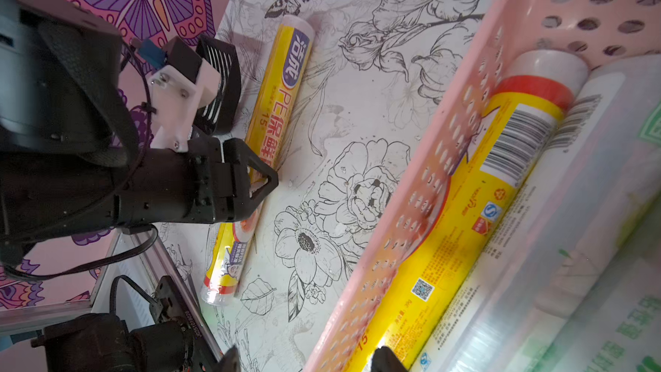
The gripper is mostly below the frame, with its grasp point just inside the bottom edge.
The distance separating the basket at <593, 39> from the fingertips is 20.2 cm.
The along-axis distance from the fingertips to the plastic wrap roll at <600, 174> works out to 5.4 cm.
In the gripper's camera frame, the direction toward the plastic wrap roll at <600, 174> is up.
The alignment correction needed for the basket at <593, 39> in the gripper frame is 14.4 cm right and 10.7 cm up.
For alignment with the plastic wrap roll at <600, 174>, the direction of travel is right.
